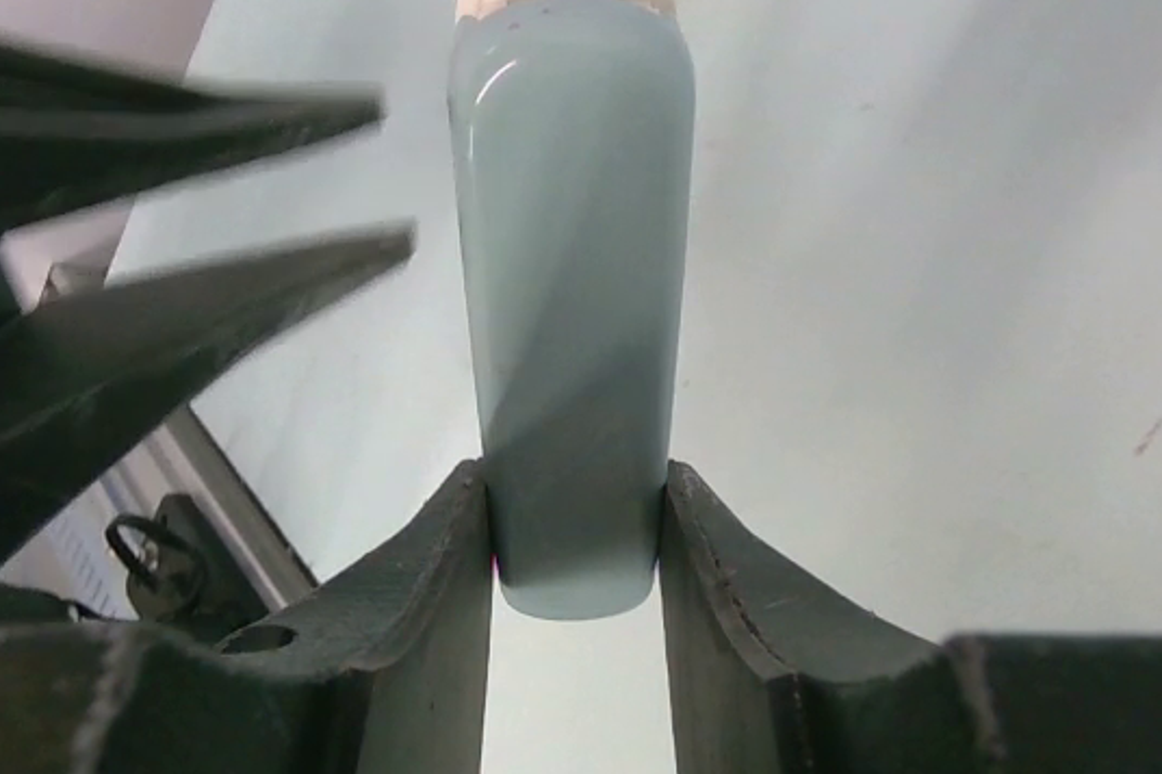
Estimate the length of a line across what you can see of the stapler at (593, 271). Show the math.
Actual size ≈ 2.8 cm
Edge pixels: (465, 271), (683, 271)
Size in pixels = 683 − 465 = 218 px
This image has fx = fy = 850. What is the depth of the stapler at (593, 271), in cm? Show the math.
Distance from the camera = focal length × actual size / size in pixels = 850 × 2.8 / 218 = 10.9 cm
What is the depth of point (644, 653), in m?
0.278
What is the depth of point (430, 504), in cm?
12.1
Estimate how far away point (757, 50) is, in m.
0.272
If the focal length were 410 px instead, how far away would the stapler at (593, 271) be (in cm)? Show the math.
Distance from the camera = focal length × actual size / size in pixels = 410 × 2.8 / 218 = 5.3 cm
